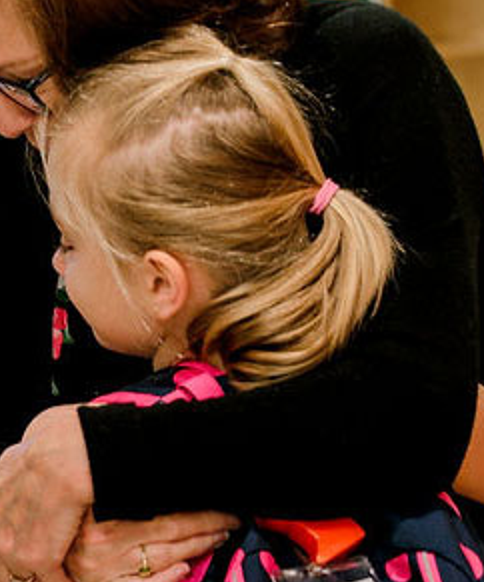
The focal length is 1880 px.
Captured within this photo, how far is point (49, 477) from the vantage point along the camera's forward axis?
4.00 feet

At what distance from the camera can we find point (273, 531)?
1.26 metres

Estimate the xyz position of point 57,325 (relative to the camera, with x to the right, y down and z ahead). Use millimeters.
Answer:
(-145, 27, 1466)

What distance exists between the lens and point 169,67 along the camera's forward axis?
128 cm

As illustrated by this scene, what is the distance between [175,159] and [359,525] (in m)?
0.28

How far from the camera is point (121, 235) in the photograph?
4.16 feet

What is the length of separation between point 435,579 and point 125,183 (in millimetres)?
334

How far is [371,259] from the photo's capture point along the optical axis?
126 centimetres

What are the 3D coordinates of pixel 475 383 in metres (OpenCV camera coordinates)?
(0.16, 0.06, 1.28)

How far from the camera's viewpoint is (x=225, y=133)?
1.26 meters

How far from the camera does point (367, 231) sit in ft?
4.13

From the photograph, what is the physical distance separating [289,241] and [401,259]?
0.08 m

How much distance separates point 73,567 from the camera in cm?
124

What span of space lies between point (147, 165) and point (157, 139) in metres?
0.02

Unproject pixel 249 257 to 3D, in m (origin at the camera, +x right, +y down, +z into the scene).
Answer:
(0.00, -0.02, 1.26)

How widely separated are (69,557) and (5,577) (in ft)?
0.18

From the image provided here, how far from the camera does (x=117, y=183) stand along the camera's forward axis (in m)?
1.26
